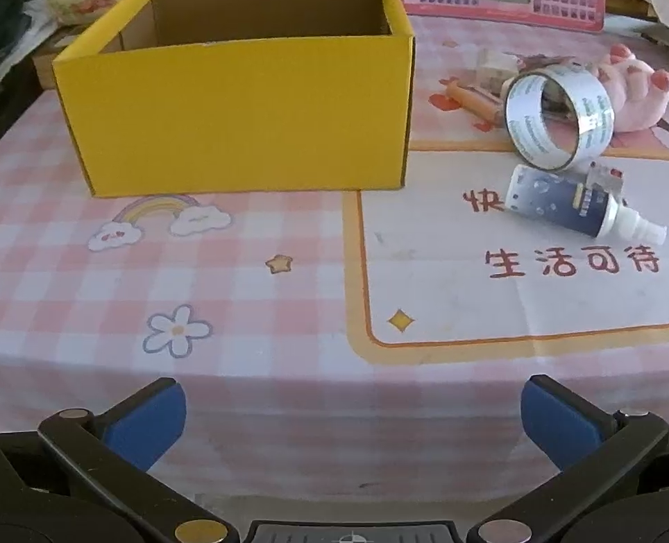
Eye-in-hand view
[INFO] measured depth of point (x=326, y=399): 27.0 centimeters
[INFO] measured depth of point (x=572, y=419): 10.5 centimeters
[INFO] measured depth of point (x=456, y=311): 29.6 centimeters
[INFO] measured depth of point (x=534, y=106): 40.9 centimeters
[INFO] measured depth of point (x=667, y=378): 25.9 centimeters
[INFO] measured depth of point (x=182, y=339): 28.4 centimeters
